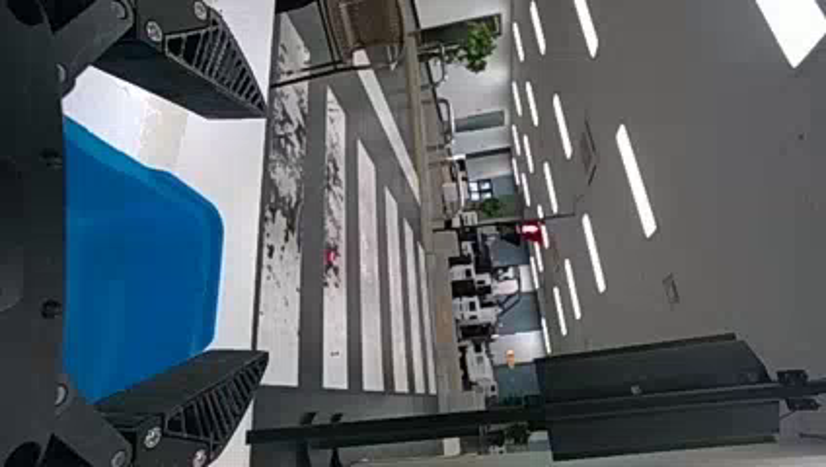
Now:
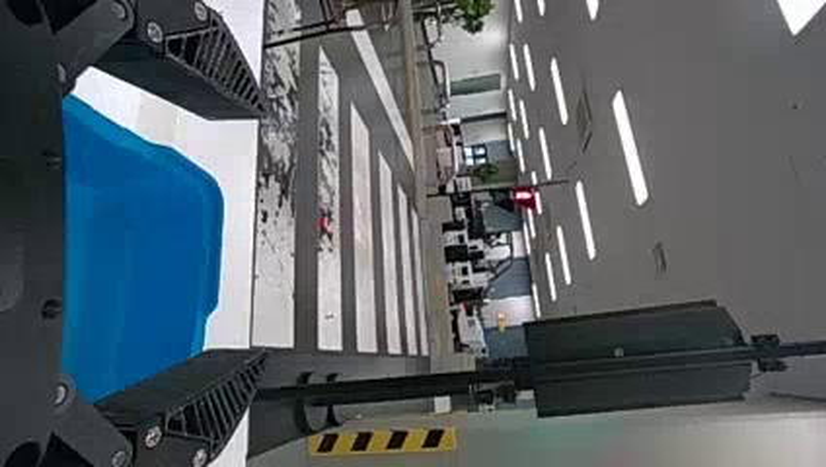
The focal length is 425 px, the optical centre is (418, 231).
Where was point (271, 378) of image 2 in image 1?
[272, 419]
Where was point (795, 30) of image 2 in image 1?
[795, 62]
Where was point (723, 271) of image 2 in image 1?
[739, 303]
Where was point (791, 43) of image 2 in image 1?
[791, 76]
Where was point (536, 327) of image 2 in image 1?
[550, 363]
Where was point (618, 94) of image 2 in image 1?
[621, 127]
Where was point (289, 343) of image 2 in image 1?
[293, 382]
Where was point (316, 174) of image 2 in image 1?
[323, 208]
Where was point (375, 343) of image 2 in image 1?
[381, 381]
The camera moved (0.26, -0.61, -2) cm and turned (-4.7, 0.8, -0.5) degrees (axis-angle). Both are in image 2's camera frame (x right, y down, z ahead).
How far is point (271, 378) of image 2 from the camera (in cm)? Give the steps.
In image 1: (272, 419)
Lens distortion: small
Corrected for the turn = (272, 419) rotated by (4.7, -0.8, 0.5) degrees = (269, 378)
Disparity in x = 269 − 271 = -2 px, too small to triangulate
Depth by eye ≈ 199.4 cm
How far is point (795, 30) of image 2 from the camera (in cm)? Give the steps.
In image 1: (795, 62)
Lens distortion: small
Corrected for the turn = (795, 62) rotated by (4.7, -0.8, 0.5) degrees = (800, 26)
Disparity in x = 800 − 795 = 5 px, too small to triangulate
Depth by eye ≈ 199.5 cm
